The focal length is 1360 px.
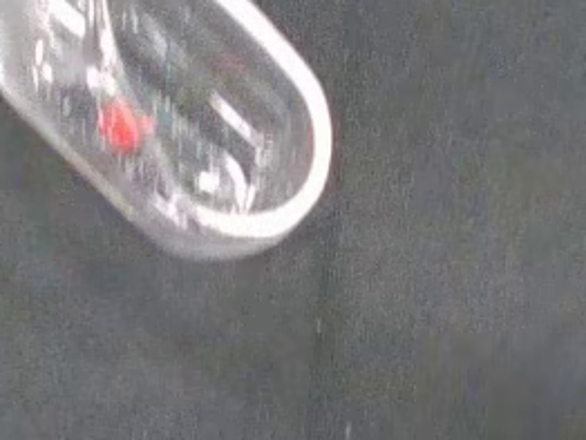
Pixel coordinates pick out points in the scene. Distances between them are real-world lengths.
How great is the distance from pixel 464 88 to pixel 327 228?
44 mm

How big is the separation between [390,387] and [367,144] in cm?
4.5

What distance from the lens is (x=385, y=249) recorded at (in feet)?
0.737

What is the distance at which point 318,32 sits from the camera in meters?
0.243

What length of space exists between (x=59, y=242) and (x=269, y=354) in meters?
0.036

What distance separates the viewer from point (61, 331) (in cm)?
19.7

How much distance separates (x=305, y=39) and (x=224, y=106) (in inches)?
1.26

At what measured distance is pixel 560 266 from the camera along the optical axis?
0.235 metres

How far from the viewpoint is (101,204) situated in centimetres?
21.0

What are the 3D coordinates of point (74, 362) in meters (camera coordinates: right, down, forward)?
(-0.031, 0.021, 0.195)

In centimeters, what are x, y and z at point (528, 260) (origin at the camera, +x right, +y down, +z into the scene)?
(4.0, 0.7, 23.3)

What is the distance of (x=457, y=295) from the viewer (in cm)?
22.5

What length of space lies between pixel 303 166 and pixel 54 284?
0.140 feet

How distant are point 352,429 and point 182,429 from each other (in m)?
0.027

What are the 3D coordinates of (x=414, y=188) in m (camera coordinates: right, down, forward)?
(0.021, -0.005, 0.233)

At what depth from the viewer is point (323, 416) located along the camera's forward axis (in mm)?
204

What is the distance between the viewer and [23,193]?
0.207 metres

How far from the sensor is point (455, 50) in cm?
25.1
